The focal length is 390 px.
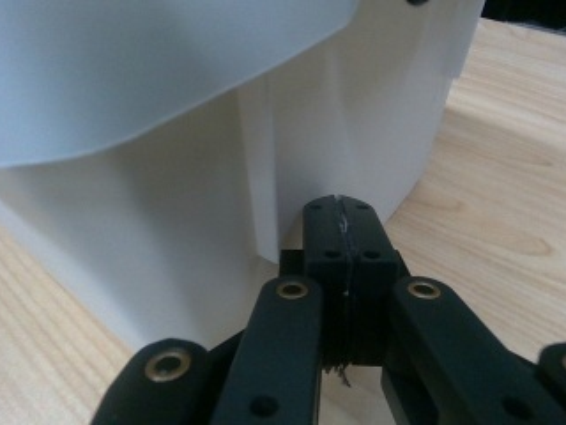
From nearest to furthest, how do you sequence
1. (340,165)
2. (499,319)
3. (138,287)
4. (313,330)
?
(313,330) → (138,287) → (340,165) → (499,319)

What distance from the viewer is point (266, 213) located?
9.3 centimetres

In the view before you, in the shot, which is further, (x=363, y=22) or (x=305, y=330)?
(x=363, y=22)

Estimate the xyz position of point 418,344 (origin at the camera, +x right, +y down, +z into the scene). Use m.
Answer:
(0.022, 0.021, 0.061)

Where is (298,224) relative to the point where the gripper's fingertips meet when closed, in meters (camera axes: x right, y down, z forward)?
(-0.009, -0.005, -0.007)

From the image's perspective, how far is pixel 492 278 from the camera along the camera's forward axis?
0.16 m

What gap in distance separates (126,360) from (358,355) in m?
0.10

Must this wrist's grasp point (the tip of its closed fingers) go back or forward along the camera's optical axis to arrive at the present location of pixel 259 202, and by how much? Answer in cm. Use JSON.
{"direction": "back", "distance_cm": 2.0}

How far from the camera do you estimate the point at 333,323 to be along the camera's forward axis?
0.08 meters

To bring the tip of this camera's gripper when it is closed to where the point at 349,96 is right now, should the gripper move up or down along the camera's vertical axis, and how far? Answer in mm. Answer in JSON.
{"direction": "up", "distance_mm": 38}

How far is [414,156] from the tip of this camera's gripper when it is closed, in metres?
0.09

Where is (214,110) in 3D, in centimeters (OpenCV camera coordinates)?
(-1.3, -1.9, 7.1)

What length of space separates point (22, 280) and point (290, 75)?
15.8 centimetres

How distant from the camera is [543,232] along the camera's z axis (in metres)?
0.17

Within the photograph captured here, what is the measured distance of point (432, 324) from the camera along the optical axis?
6.3cm

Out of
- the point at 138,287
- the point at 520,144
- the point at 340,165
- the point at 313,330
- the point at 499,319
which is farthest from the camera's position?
the point at 520,144

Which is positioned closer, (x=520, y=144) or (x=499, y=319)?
(x=499, y=319)

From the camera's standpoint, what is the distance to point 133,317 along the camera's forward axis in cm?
9.0

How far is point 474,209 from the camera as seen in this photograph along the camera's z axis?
0.19 metres

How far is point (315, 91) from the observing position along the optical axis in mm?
85

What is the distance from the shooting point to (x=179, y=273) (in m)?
0.08

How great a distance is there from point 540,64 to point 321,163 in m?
0.28

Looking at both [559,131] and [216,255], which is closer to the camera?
[216,255]

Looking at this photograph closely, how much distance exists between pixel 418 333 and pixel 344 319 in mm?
22

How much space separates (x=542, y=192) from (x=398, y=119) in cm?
10.7

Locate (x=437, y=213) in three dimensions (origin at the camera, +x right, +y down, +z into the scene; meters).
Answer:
(0.076, 0.000, 0.186)

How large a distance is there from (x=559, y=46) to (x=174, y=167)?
1.202ft
